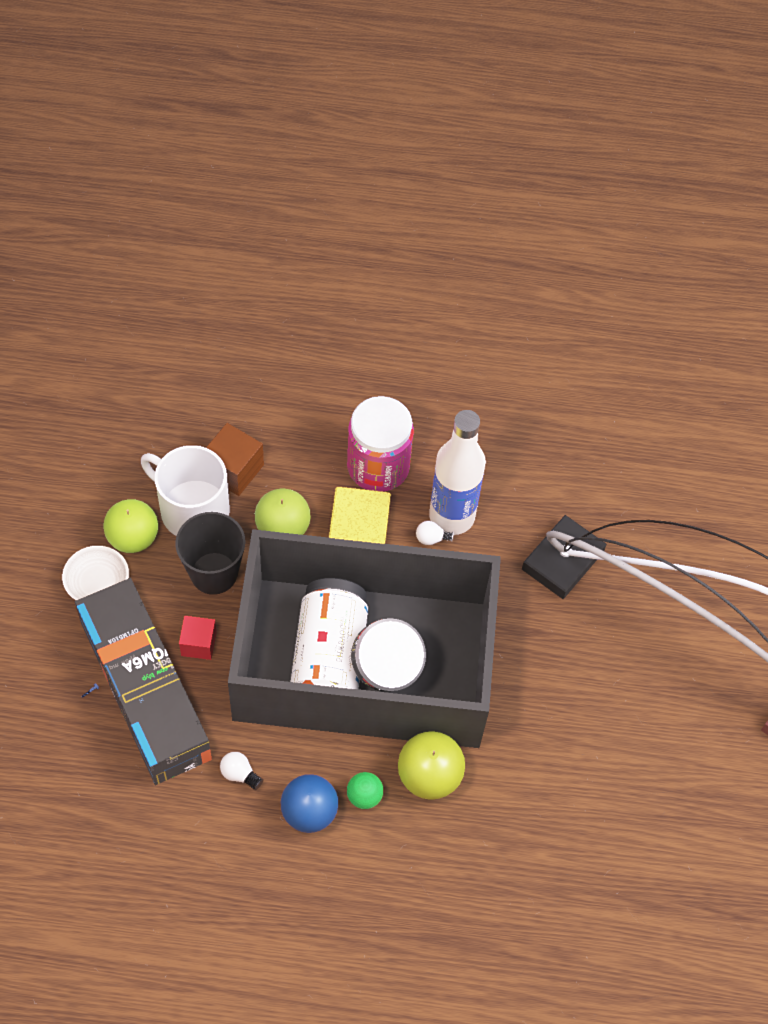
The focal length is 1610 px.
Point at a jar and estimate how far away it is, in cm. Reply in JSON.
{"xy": [329, 633], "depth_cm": 191.0}
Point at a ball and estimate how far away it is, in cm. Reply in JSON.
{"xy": [364, 790], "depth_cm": 186.4}
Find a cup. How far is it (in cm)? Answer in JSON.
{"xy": [211, 551], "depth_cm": 204.2}
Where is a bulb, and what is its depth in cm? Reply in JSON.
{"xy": [432, 533], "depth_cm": 204.4}
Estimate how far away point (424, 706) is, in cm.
184.0
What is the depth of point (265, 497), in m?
2.027
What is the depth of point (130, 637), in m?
1.916
